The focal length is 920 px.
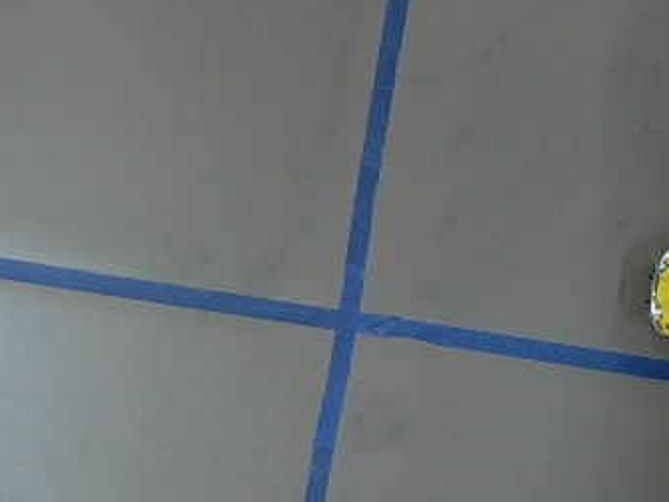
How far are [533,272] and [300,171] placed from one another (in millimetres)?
124

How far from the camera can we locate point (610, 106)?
45.1cm

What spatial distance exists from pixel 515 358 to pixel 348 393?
0.084 m

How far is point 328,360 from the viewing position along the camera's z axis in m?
0.449

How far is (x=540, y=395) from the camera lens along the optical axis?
18.01 inches

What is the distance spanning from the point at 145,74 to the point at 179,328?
0.123 metres

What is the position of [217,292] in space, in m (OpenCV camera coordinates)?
(-0.057, 0.020, 0.444)

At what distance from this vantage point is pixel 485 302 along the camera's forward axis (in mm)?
453

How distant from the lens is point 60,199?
43.7cm

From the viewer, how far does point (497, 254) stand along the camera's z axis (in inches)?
17.79

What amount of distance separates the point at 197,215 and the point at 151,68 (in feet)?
0.240

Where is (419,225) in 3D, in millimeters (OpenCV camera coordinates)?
(42, -13, 449)

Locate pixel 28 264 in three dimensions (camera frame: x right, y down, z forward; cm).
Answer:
(-14.7, 0.7, 43.8)

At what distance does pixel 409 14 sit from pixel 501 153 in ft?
0.263

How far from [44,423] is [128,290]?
7.7cm

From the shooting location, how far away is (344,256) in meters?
0.447

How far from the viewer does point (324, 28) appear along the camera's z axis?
1.443 ft

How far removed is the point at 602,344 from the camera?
45.9cm
